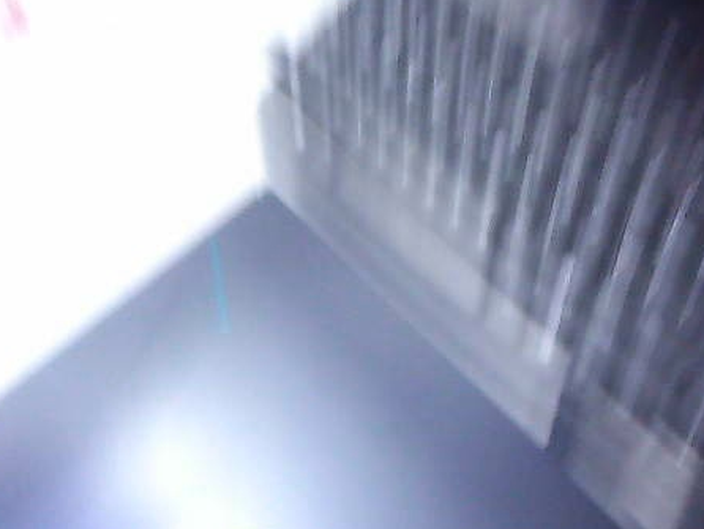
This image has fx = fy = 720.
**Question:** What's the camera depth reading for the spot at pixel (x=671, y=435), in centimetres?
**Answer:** Its depth is about 35.0 cm.

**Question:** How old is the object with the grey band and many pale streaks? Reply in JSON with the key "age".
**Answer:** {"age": "can't tell from the photo"}

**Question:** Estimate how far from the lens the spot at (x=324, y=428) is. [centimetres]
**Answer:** Somewhere near 35.1 cm.

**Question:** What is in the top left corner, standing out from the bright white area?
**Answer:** A blurry pink patch

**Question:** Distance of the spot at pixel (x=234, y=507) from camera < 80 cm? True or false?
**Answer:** True.

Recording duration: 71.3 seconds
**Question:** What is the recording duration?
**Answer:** The recording duration is 71.3 seconds.

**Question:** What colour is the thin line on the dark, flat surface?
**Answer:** The thin line is cyan.

